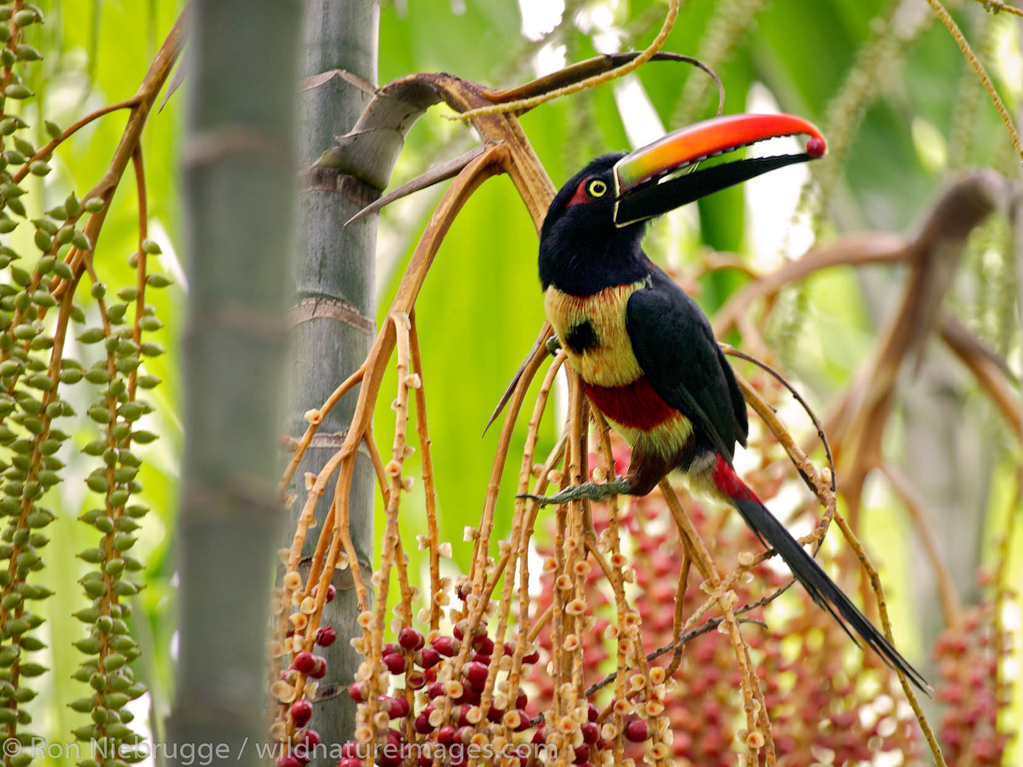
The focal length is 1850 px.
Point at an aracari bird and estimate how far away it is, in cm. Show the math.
Location: (666, 332)
Endpoints: (612, 154), (913, 682)
Size in the image = √((913 - 612)² + (682 - 154)²) = 608 px
Actual size ≈ 32.0 cm
Depth = focal length × actual size / size in the image = 1850 × 32.0 / 608 = 97.4 cm
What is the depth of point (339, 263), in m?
0.857
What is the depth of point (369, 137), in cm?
86.1
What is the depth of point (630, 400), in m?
0.992
